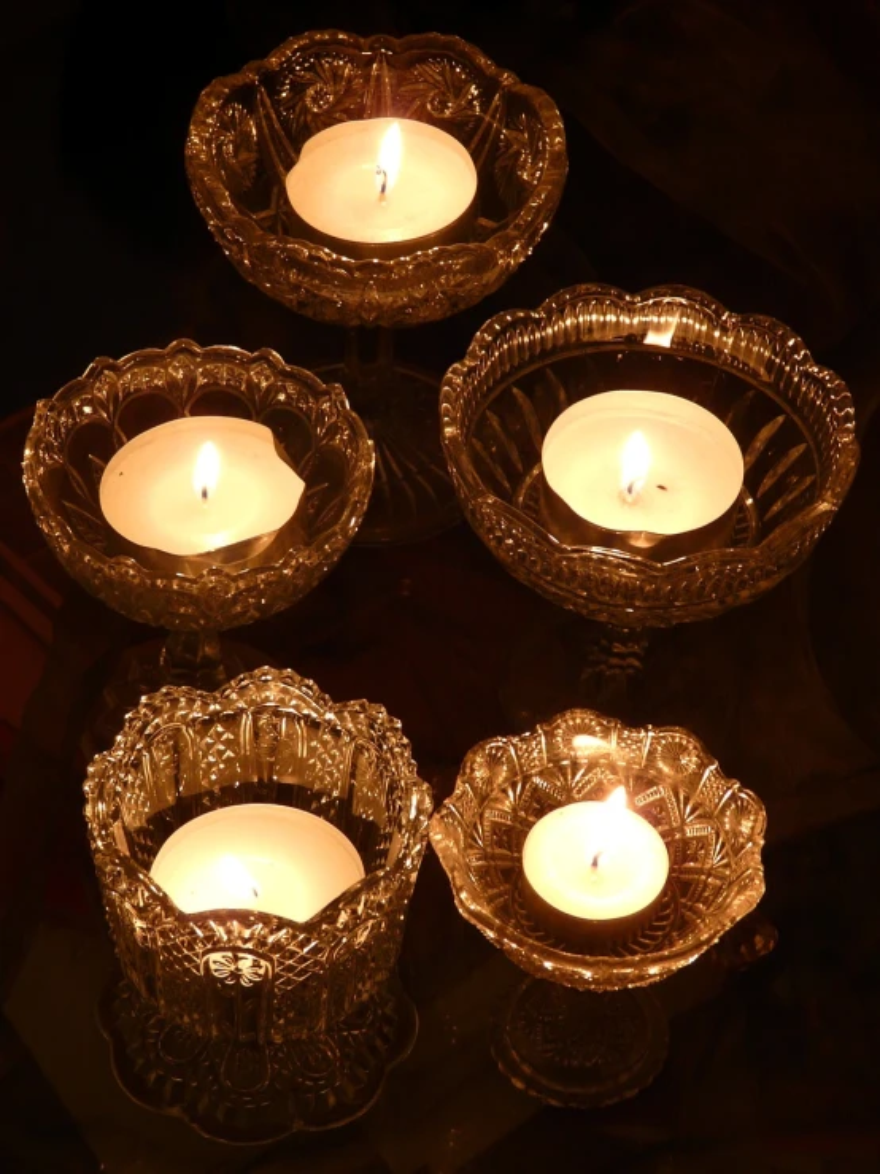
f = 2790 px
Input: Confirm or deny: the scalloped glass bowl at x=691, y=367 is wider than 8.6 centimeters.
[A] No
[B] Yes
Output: B
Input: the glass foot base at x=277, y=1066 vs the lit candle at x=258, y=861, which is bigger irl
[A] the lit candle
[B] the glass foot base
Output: B
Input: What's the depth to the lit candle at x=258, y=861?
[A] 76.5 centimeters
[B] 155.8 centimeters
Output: A
